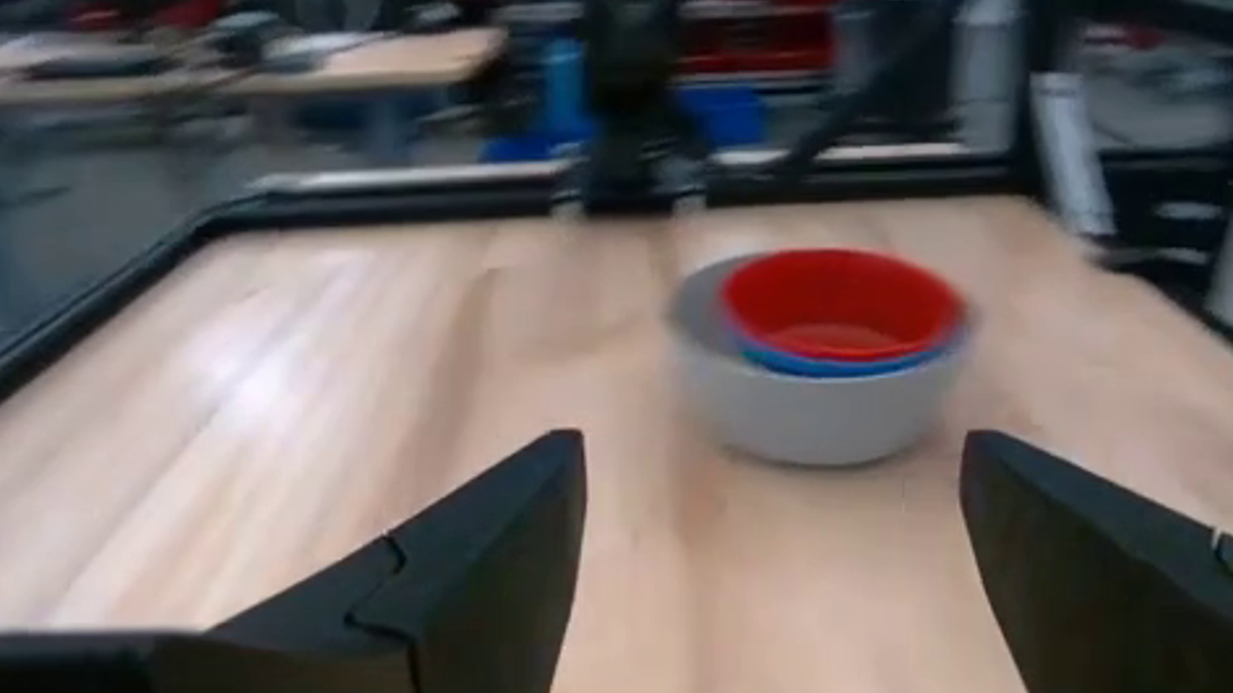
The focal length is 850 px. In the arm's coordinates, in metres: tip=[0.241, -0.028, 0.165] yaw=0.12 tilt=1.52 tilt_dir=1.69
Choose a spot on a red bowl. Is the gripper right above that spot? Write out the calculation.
Red bowl: pixel (843, 306)
Where the gripper would land: below the picture
Error right in the picture ~ 0.067 m
Error up in the picture ~ 0.343 m
Picture right, in the arm's axes = (cos(yaw), sin(yaw)) = (cos(0.12), sin(0.12)) = (0.993, 0.120)
Picture up, in the arm's axes = (-sin(yaw), cos(yaw)) = (-0.120, 0.993)
Move = error right * picture right + error up * picture up = 0.067 * (0.993, 0.120) + 0.343 * (-0.120, 0.993) = (0.025, 0.349) m
Goal = tip + move = (0.241, -0.028) + (0.025, 0.349) = (0.266, 0.321) m
Length of the move = sqrt(0.025**2 + 0.349**2) = 0.350 m
Lined up (within 0.02 m)? 0.350 >= 0.02, so no
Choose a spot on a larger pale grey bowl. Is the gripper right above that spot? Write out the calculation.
Larger pale grey bowl: pixel (814, 423)
Where the gripper would land: below the picture
Error right in the picture ~ 0.040 m
Error up in the picture ~ 0.245 m
Picture right, in the arm's axes = (cos(yaw), sin(yaw)) = (cos(0.12), sin(0.12)) = (0.993, 0.120)
Picture up, in the arm's axes = (-sin(yaw), cos(yaw)) = (-0.120, 0.993)
Move = error right * picture right + error up * picture up = 0.040 * (0.993, 0.120) + 0.245 * (-0.120, 0.993) = (0.010, 0.248) m
Goal = tip + move = (0.241, -0.028) + (0.010, 0.248) = (0.251, 0.220) m
Length of the move = sqrt(0.010**2 + 0.248**2) = 0.248 m
Lined up (within 0.02 m)? 0.248 >= 0.02, so no
